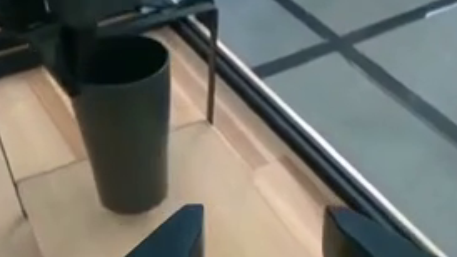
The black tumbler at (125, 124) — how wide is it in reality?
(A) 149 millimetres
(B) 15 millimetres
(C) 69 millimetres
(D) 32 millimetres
(C)

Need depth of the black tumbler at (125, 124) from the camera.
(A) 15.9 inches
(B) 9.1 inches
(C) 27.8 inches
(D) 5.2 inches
(A)

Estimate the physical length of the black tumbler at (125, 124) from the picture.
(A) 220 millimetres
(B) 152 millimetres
(B)

